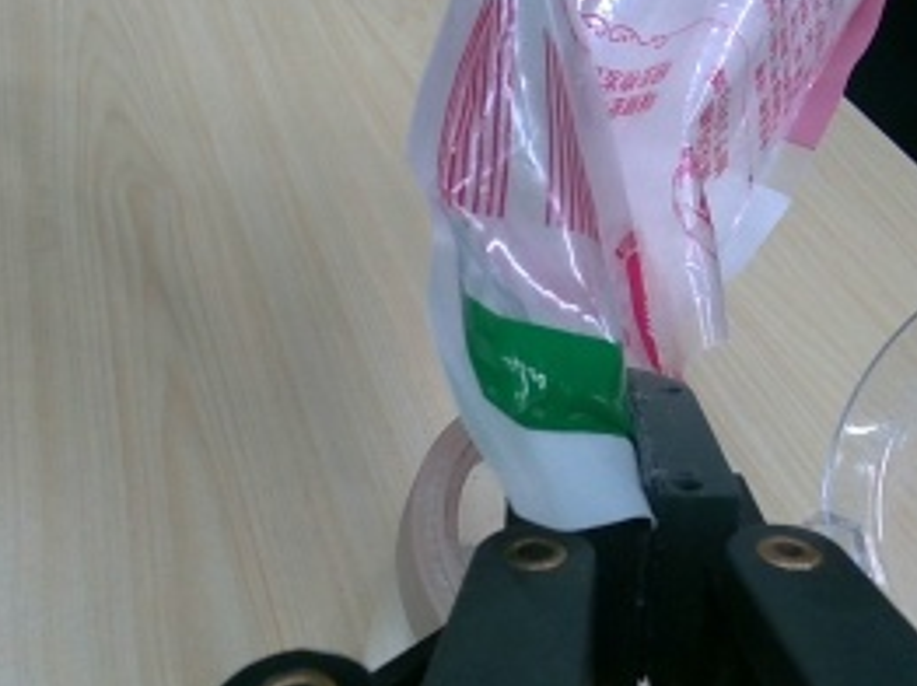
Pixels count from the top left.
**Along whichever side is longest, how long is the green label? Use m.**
0.020 m

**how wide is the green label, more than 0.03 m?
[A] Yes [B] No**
[B] No

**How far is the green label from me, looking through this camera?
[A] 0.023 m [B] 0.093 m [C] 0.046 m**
[B] 0.093 m

